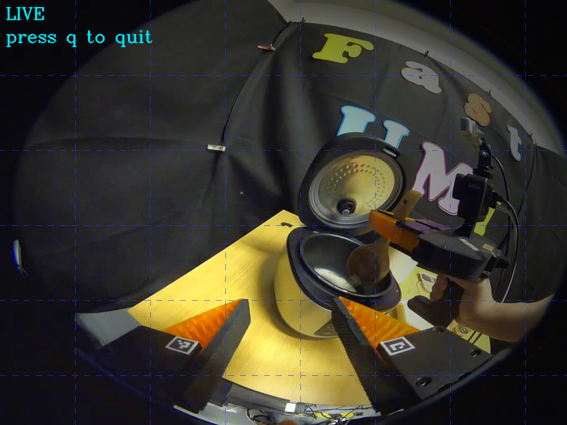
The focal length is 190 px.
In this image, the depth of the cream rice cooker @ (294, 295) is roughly 27 cm.
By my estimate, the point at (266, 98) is 76 cm from the camera.
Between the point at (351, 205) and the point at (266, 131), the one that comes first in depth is the point at (351, 205).
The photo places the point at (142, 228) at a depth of 62 cm.
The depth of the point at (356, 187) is 37 cm.
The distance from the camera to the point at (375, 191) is 38 cm.
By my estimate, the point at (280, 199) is 91 cm from the camera.
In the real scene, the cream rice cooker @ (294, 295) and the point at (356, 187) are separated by 27 cm, point to point.
